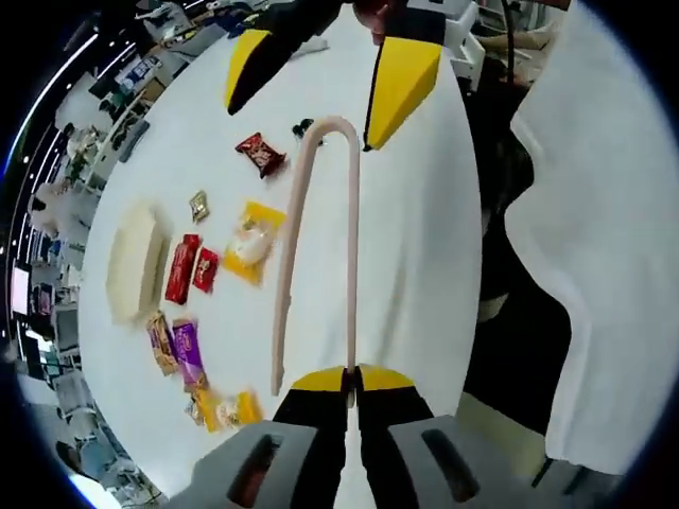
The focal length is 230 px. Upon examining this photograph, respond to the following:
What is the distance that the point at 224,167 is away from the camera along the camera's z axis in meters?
0.24

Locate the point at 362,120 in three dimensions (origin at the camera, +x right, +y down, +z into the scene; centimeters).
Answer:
(1.9, -15.6, 21.4)

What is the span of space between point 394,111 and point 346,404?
109mm

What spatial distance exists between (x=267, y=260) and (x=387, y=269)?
10.7cm

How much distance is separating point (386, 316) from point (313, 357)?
6.8 centimetres

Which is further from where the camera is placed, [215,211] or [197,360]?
[215,211]

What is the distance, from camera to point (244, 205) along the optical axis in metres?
0.22

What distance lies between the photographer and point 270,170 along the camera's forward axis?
215mm

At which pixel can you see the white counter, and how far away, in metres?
[408, 243], 0.174 metres

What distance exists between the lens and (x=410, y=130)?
0.20 m

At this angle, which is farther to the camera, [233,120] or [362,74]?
[233,120]

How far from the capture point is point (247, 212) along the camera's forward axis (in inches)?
7.96

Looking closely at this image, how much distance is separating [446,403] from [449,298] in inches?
3.39

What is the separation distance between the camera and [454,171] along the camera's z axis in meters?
0.18

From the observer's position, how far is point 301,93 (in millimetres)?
252

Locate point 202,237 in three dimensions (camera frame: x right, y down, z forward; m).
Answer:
(-0.169, -0.028, 0.225)

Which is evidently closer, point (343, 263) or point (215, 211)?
point (343, 263)

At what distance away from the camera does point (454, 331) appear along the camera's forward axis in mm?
151

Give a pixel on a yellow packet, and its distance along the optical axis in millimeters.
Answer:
(253, 243), 184 millimeters

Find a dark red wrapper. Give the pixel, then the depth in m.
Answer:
(258,153), 0.219 m

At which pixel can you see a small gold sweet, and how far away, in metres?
(198,204), 0.231 metres

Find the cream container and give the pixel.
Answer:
(135, 263)
